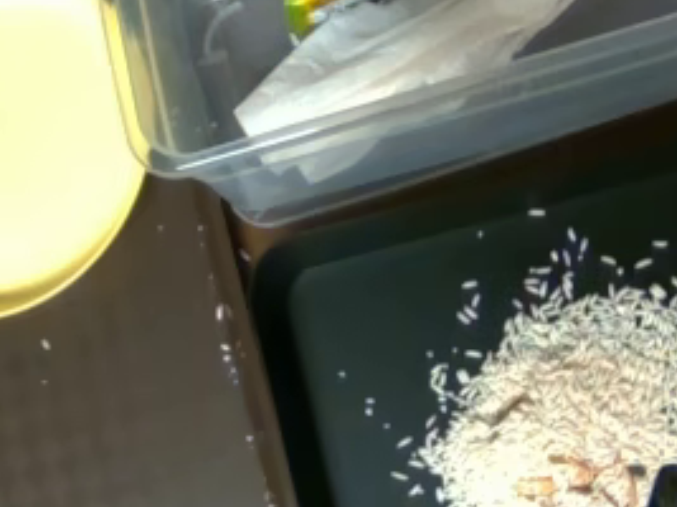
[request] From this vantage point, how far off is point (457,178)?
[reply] 37.5 centimetres
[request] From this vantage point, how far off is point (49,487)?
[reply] 38.1 centimetres
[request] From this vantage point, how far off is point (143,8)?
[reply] 30.7 centimetres
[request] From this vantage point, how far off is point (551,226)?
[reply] 37.3 centimetres
